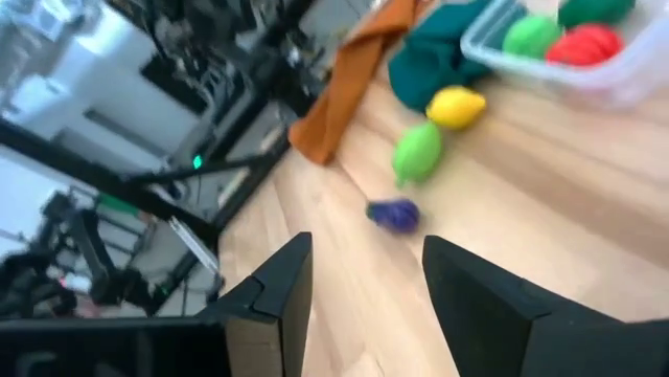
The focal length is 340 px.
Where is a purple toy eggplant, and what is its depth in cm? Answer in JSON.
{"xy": [393, 214], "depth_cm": 35.2}
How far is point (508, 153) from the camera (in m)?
0.326
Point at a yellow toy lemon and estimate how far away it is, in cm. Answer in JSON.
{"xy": [456, 106], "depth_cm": 36.2}
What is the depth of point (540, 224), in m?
0.272
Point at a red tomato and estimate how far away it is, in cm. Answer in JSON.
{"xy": [591, 43], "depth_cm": 26.4}
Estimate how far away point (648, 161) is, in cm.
23.9
